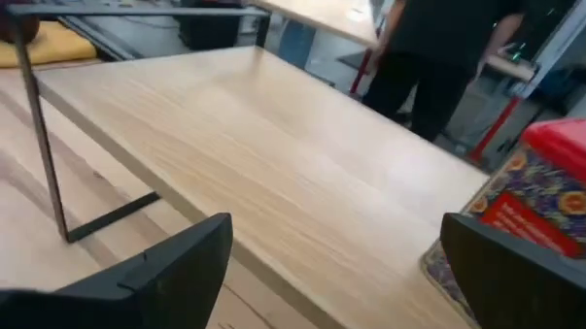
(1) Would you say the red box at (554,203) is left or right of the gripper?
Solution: right
